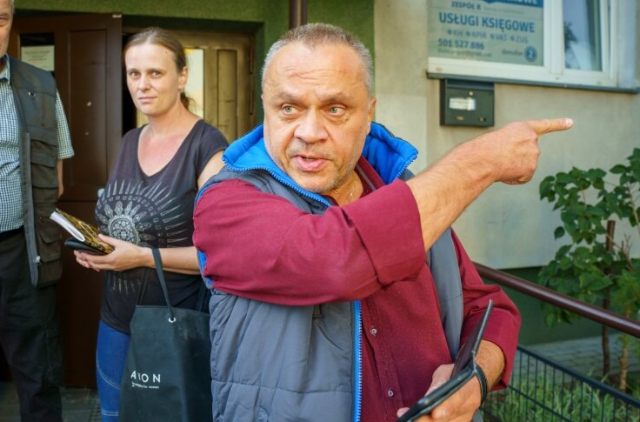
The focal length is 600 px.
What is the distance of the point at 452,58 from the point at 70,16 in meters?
2.99

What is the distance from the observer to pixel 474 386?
118 centimetres

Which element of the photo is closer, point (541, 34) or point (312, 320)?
point (312, 320)

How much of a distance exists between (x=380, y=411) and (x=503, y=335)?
34cm

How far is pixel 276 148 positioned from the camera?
1.28 meters

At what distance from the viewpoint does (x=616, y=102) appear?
549cm

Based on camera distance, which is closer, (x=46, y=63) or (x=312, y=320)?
(x=312, y=320)

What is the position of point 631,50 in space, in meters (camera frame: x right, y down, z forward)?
(2.86, -1.47, 5.52)

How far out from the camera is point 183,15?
13.7ft

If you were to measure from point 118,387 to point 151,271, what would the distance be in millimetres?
463

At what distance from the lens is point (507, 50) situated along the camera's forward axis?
5282 millimetres

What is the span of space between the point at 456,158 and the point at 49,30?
3672mm

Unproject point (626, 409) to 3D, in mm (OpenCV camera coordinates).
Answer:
(1233, 798, 2410)

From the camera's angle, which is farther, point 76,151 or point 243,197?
point 76,151

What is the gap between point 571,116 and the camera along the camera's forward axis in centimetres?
538

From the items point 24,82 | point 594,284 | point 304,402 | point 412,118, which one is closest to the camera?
point 304,402

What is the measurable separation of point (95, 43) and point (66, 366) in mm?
2219

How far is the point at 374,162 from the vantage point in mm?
1531

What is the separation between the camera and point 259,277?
3.52 feet

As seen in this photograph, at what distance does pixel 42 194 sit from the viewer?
260 centimetres

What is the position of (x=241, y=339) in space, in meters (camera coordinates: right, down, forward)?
(-0.16, 0.26, 1.19)

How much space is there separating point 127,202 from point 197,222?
1005 mm

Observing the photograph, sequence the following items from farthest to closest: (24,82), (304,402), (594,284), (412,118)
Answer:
(412,118) > (594,284) > (24,82) > (304,402)
